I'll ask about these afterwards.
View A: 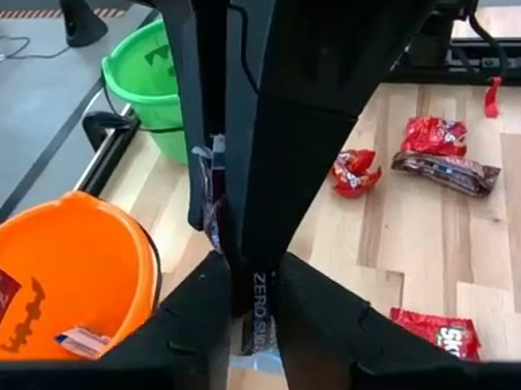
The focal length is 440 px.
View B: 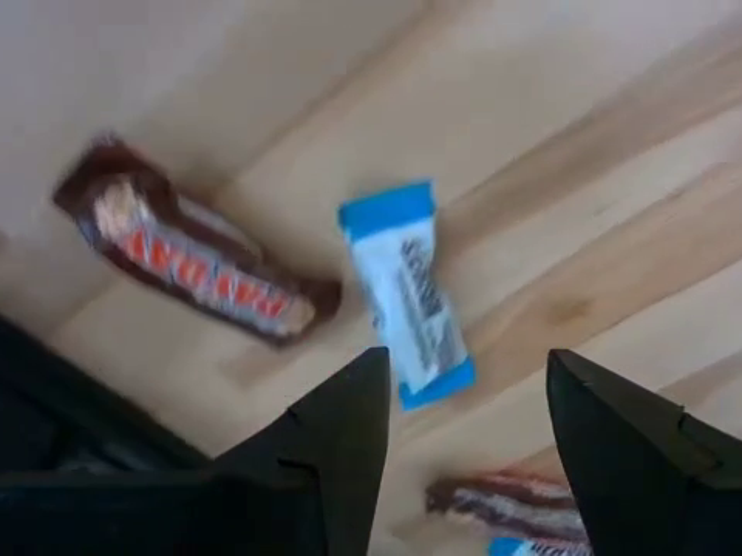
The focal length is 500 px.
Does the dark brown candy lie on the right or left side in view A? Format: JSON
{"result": "right"}
